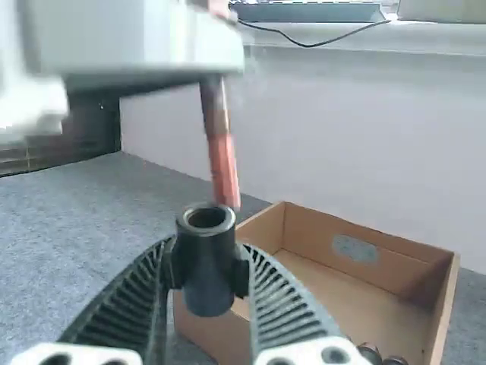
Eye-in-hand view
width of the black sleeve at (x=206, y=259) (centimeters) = 2
